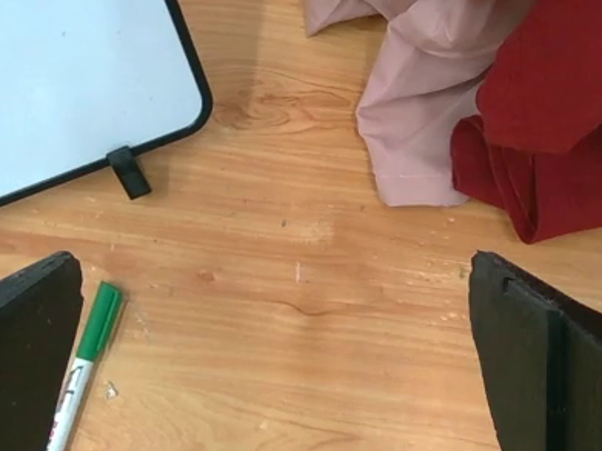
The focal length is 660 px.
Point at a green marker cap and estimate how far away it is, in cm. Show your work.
Position in the image: (103, 311)
Endpoints: (88, 361), (112, 286)
Span in pixels = √((112 - 88)² + (361 - 286)²) = 79 px
Actual span ≈ 4.0 cm
Depth = focal length × actual span / span in pixels = 660 × 4.0 / 79 = 33.4 cm
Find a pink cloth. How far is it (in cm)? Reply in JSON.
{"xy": [448, 30], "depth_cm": 30.9}
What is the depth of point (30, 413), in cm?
12.0
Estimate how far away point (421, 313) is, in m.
0.36
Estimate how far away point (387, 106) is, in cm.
38.1
